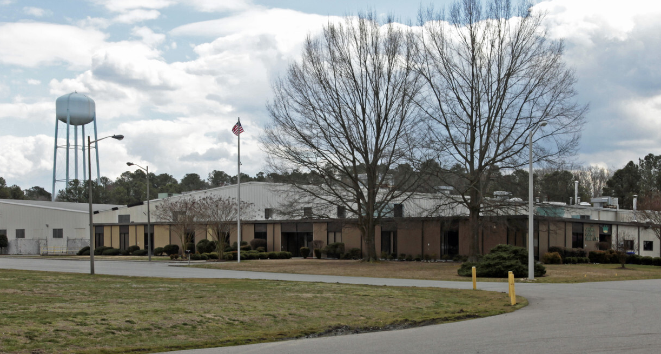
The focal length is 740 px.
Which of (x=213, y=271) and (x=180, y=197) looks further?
(x=180, y=197)

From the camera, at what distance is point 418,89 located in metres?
50.2

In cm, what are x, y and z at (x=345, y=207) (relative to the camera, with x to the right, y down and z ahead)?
(104, 208, 5097)

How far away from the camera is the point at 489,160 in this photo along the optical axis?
45.2m

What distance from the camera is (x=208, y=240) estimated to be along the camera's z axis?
232ft

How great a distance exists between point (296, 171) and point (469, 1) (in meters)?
16.2

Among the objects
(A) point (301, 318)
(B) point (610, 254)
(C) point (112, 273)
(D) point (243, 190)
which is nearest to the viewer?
(A) point (301, 318)

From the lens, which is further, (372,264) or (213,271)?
(372,264)

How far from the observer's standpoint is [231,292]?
78.0ft

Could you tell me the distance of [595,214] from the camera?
61393 mm

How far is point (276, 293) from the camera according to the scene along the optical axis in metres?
23.8

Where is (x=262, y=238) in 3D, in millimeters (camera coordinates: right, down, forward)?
(-6473, 5795, 70409)

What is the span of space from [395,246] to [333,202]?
1256cm

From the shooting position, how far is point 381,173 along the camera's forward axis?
51807 millimetres

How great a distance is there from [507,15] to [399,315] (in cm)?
3162

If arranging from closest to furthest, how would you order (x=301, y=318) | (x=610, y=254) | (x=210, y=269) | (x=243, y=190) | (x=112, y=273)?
(x=301, y=318) < (x=112, y=273) < (x=210, y=269) < (x=610, y=254) < (x=243, y=190)

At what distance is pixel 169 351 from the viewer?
13490mm

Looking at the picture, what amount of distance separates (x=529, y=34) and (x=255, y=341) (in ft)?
116

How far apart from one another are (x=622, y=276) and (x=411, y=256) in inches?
827

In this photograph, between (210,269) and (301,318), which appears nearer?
(301,318)

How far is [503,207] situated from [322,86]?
49.7 feet

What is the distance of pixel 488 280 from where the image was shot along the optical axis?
35028mm

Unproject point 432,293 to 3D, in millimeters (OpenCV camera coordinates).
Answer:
(3569, 4061, 25866)
